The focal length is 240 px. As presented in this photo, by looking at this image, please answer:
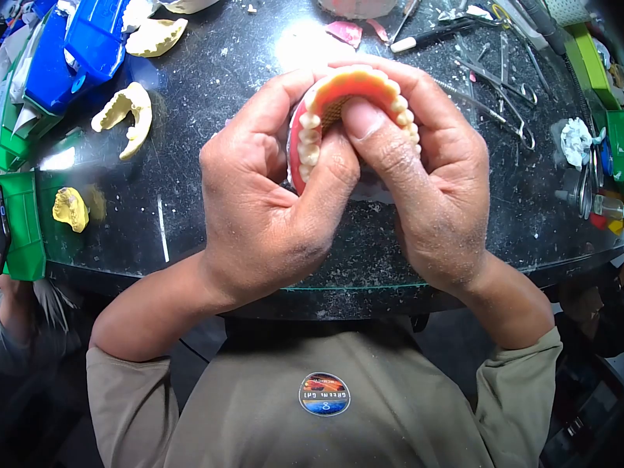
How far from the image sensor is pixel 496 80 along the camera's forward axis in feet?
0.47

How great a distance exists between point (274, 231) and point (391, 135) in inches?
2.44

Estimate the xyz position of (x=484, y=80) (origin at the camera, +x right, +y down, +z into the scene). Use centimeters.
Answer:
(17.4, -14.9, 15.3)

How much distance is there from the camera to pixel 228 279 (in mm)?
111

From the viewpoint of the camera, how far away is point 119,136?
160mm

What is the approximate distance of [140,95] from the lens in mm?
138

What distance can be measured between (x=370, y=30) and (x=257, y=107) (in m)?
0.15

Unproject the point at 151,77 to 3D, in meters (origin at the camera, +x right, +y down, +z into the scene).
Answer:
(-0.145, -0.144, 0.147)

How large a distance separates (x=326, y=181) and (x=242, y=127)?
4.0 centimetres

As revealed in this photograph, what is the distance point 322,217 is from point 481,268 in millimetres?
104

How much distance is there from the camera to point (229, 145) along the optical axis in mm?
83

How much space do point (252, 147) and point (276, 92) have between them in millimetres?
28

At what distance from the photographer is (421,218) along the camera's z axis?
3.58 inches

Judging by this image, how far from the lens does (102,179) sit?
0.559ft

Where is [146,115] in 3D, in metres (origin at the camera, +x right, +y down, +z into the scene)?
(-0.138, -0.100, 0.147)

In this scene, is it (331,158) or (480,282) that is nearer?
(331,158)

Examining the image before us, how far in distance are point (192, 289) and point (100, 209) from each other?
17.0 cm

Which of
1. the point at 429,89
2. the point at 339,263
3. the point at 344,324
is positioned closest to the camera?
the point at 429,89

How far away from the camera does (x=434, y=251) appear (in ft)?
0.32

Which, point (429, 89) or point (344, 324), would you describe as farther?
point (344, 324)

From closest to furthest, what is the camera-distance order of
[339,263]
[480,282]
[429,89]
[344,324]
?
1. [429,89]
2. [480,282]
3. [339,263]
4. [344,324]

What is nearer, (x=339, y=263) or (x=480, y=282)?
(x=480, y=282)

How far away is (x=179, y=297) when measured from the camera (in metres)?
0.13
